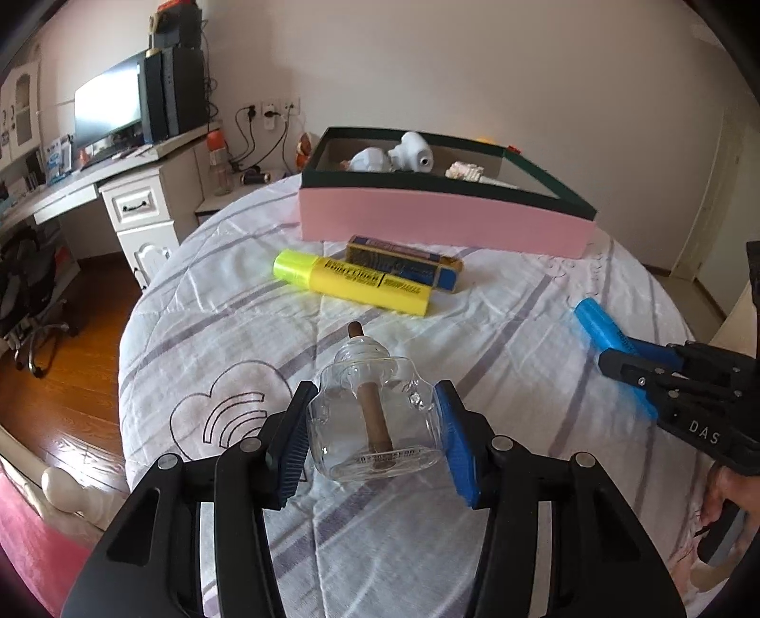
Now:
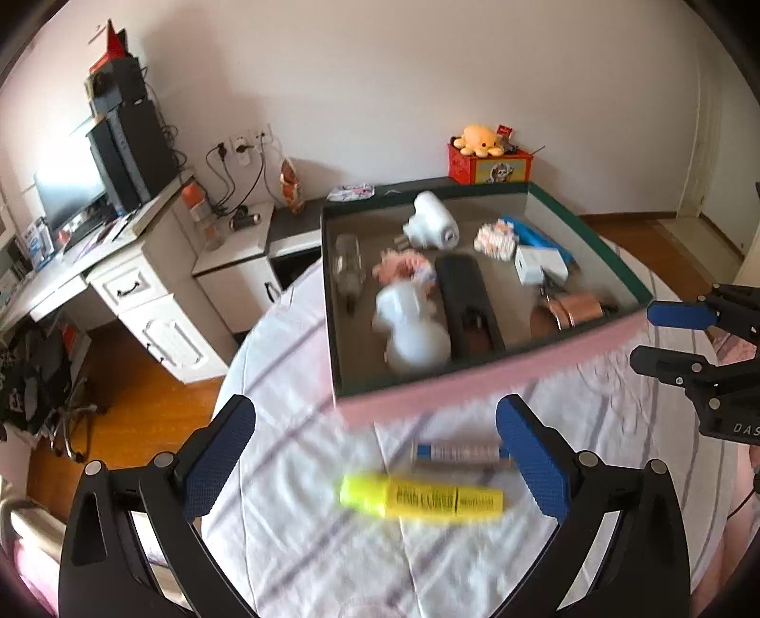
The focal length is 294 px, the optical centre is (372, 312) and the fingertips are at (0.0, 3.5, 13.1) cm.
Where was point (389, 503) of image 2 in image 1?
[315, 270]
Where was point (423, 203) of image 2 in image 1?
[407, 136]
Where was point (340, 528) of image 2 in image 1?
[262, 294]
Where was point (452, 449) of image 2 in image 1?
[386, 244]
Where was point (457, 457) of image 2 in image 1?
[389, 248]
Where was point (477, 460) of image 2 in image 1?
[407, 254]
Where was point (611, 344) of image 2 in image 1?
[557, 248]
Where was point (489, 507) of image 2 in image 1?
[414, 293]
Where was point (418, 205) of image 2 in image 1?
[403, 139]
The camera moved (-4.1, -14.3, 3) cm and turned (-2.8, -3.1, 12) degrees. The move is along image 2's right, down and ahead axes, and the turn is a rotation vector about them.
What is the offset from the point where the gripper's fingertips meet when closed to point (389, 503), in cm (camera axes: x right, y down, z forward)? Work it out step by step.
Match in image 1: (315, 270)
Lens distortion: too large to triangulate
Depth by eye ≈ 14.7 cm
Right of the camera ≈ 1.0 cm
Down from the camera ≈ 11.3 cm
From the fingertips = (right, down, depth) − fingertips = (1.0, 11.3, 14.7) − (0.0, 3.5, 13.1) = (1.0, 7.8, 1.6) cm
If I closed now, would that point be between the fingertips? no
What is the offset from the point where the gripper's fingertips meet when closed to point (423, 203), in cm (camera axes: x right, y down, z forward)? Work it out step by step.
Match in image 1: (407, 136)
Lens distortion: too large to triangulate
Depth by eye ≈ 29.9 cm
Right of the camera ≈ 5.5 cm
Down from the camera ≈ -11.8 cm
From the fingertips = (right, down, depth) − fingertips = (5.5, -11.8, 29.9) − (0.0, 3.5, 13.1) = (5.5, -15.3, 16.8) cm
If I closed now, would that point be between the fingertips? no
